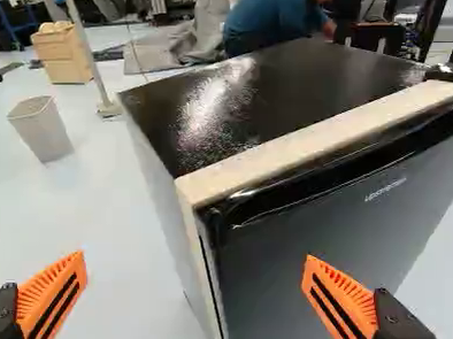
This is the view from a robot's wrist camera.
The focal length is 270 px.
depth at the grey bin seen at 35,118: 1.73 m
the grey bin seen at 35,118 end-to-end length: 0.43 m
